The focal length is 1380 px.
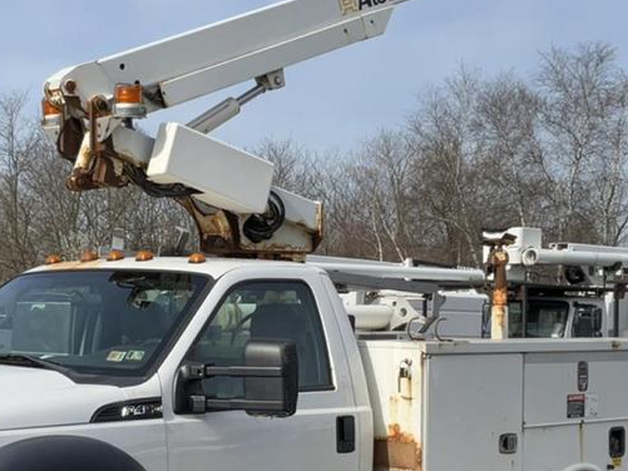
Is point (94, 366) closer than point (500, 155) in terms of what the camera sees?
Yes

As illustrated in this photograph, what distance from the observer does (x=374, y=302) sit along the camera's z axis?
8467 mm

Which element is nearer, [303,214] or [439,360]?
[439,360]

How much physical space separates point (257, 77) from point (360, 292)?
1483 millimetres

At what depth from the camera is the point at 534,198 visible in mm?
41101

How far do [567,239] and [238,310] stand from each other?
34.9 m

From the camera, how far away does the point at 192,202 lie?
7.54 metres

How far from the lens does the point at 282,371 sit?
18.6 ft

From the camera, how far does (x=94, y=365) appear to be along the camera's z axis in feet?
19.9

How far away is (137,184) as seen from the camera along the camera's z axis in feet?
24.6

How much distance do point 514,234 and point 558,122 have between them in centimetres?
2102

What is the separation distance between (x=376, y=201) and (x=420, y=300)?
111 feet

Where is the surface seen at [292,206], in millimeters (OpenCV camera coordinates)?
(-127, -171, 8132)

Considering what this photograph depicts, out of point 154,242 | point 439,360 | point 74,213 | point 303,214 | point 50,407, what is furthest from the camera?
point 74,213

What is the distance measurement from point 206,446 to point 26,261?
1066 inches

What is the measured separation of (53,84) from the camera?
24.2ft

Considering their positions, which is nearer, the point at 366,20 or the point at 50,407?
the point at 50,407

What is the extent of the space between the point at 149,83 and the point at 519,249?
47.4 ft

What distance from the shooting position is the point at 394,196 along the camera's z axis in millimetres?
42516

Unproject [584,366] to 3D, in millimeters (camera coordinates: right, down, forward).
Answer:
(1508, 735, 7838)

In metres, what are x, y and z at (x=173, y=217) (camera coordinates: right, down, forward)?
(-2.67, -0.34, 26.21)

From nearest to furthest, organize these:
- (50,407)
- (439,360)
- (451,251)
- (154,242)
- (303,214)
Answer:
(50,407) < (439,360) < (303,214) < (154,242) < (451,251)

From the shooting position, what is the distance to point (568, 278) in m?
23.7
